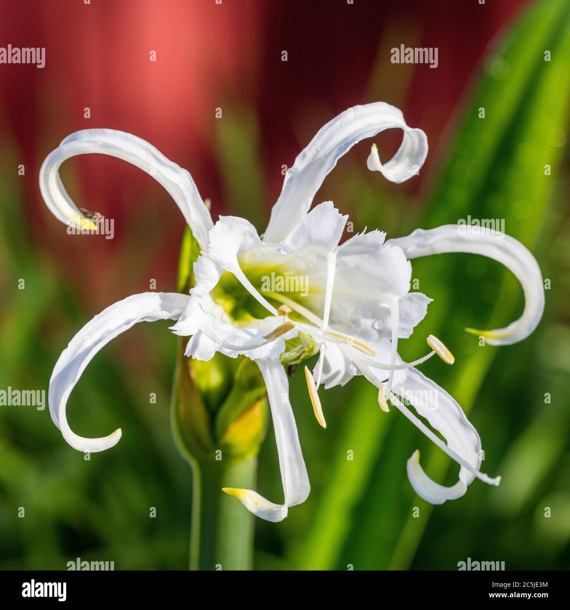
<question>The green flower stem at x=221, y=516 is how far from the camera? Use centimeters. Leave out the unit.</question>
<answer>21.6</answer>
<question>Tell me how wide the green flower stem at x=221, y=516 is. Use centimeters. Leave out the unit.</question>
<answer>1.4</answer>
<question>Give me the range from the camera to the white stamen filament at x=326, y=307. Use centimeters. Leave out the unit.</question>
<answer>19.8</answer>
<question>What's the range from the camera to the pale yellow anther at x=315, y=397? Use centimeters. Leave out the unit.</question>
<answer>19.8</answer>
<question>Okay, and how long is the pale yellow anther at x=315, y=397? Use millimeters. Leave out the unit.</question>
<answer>13</answer>
